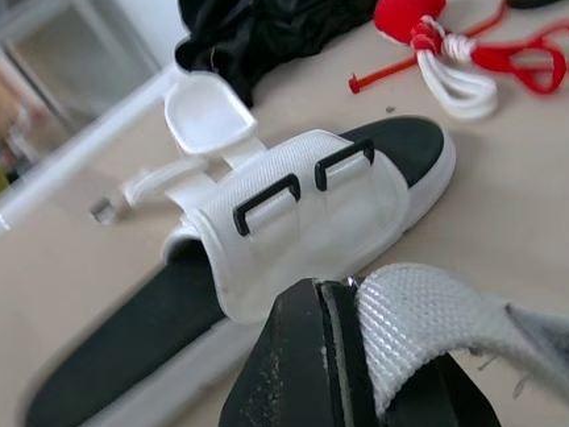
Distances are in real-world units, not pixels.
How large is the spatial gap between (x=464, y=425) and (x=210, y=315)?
0.606ft

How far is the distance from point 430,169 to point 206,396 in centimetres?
15.2

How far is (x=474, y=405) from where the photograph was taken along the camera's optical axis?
0.061m

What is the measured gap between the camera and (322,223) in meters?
0.225

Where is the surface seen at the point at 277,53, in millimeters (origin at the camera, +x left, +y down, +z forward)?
(8, -163, 540)

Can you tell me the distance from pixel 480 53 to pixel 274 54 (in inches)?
10.50

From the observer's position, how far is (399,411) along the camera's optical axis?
0.193ft

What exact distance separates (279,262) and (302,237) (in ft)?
0.047

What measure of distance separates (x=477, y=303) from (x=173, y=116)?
292mm

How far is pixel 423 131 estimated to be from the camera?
280 millimetres

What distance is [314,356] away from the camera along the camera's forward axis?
0.208 feet

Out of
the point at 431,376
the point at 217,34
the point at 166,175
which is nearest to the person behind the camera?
the point at 431,376

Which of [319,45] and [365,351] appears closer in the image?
[365,351]

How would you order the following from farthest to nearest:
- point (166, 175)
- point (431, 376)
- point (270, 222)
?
1. point (166, 175)
2. point (270, 222)
3. point (431, 376)

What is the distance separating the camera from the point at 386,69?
16.44 inches

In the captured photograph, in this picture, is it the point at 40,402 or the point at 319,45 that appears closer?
the point at 40,402

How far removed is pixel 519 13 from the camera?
0.391m

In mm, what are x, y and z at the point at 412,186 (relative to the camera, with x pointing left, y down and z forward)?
(-61, -13, 248)

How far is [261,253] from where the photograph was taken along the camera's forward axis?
21.3cm

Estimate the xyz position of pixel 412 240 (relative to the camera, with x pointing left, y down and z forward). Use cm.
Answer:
(-6.2, 1.4, 25.1)

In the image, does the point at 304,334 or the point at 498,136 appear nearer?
the point at 304,334

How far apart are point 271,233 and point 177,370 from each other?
0.075 meters

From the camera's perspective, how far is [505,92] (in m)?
0.311
